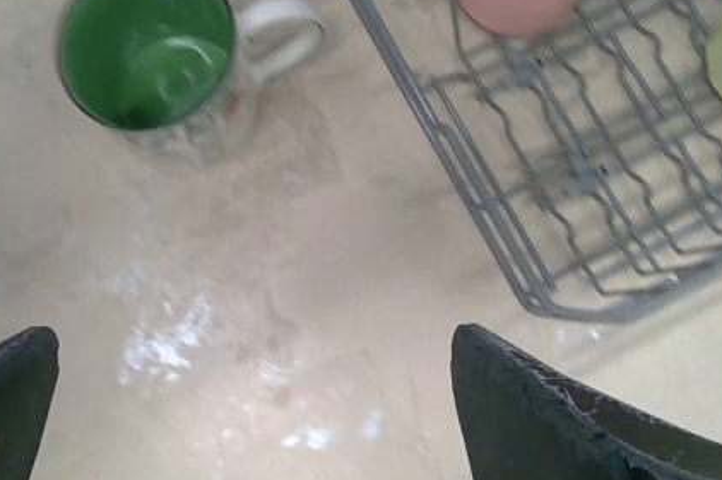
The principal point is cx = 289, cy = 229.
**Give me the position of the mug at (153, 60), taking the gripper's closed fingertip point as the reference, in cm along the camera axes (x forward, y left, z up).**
(31.8, 8.7, 14.3)

